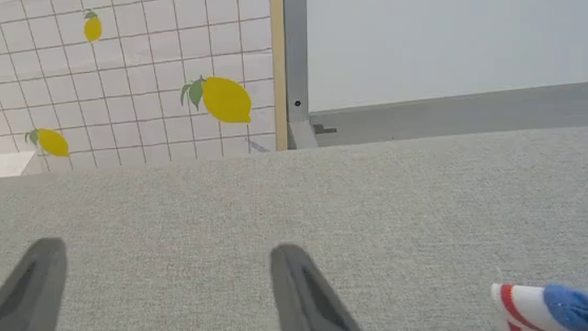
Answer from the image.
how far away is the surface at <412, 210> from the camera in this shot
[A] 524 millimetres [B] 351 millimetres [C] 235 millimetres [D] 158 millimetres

B

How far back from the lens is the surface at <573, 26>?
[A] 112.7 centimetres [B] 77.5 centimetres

A

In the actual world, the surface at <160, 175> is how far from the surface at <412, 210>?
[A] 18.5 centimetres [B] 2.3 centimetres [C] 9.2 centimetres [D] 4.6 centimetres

A

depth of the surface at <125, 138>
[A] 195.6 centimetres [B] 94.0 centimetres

B

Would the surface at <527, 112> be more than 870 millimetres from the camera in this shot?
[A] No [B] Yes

B

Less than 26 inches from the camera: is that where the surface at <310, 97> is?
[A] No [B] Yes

A

